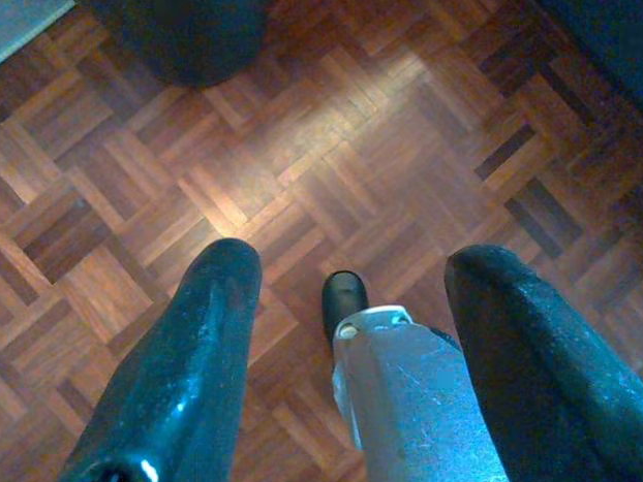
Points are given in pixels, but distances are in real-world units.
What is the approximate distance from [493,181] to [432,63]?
0.221 m

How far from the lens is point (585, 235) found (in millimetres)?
683

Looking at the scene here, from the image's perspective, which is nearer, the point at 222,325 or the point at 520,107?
the point at 222,325

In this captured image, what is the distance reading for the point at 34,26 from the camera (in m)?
0.644

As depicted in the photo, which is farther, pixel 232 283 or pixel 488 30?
pixel 488 30

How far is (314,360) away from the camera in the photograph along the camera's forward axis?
2.136 ft

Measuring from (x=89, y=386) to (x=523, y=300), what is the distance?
70.9 cm

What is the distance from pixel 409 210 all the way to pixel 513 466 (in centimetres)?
61.7

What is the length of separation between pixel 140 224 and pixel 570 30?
77.1 centimetres

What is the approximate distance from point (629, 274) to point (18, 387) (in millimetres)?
975

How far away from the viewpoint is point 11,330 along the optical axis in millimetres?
627

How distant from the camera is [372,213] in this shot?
67.1cm

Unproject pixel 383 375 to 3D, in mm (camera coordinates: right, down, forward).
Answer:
(27, 59, 184)

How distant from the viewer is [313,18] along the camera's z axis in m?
0.685

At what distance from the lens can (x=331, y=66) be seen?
682 mm

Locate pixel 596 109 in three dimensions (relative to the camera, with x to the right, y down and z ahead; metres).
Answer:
(0.466, -0.223, 0.701)

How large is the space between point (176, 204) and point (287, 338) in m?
0.273

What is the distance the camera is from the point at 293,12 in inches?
26.92

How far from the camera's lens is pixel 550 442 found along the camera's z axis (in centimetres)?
6.2

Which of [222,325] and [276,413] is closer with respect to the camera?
[222,325]

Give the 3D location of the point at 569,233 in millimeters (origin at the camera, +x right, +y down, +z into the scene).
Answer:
(405, -12, 681)
